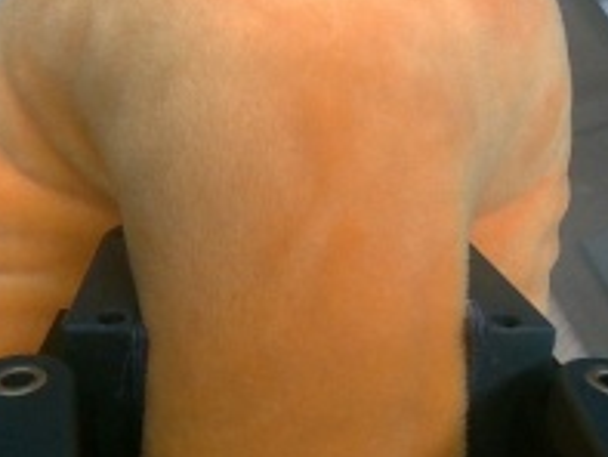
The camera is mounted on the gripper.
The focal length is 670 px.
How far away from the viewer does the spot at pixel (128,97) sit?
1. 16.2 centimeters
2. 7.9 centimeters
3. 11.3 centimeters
2
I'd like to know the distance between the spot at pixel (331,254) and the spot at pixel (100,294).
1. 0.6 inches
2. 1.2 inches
2
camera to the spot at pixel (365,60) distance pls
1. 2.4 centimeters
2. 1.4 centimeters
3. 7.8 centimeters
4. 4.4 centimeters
3
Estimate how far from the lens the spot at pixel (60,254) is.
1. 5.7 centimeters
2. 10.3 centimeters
2
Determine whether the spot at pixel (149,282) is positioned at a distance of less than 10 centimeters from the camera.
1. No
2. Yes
2
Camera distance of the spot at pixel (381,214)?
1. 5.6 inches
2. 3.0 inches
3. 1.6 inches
2
